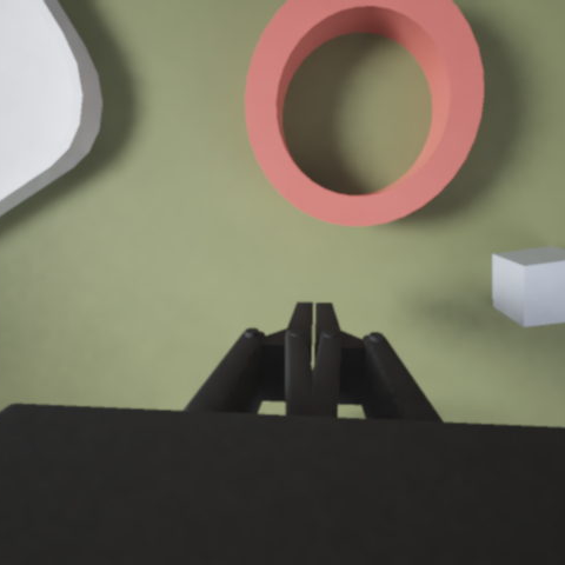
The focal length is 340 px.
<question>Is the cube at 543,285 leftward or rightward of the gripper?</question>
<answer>right</answer>
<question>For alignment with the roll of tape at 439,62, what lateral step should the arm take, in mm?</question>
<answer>right: 53 millimeters</answer>
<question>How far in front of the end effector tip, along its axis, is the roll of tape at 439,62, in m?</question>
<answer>0.028 meters</answer>
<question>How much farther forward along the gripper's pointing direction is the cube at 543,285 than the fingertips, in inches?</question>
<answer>0.6 inches</answer>
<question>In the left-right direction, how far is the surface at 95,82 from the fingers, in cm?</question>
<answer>left: 11.2 centimeters</answer>
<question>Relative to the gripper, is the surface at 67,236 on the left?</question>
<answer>yes</answer>
